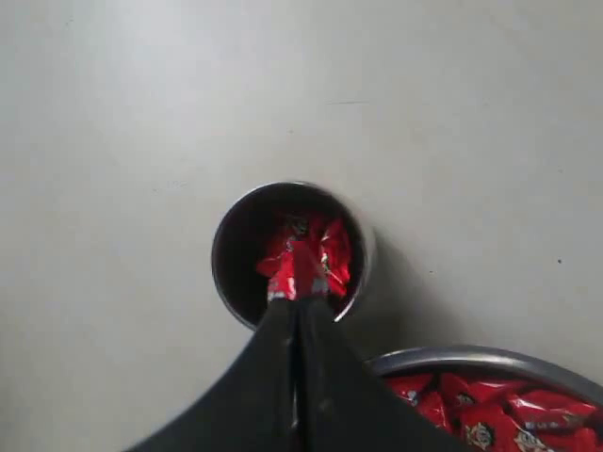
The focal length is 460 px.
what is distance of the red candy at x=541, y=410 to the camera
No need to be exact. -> Measured from the camera, the red candy at x=541, y=410 is 21 centimeters away.
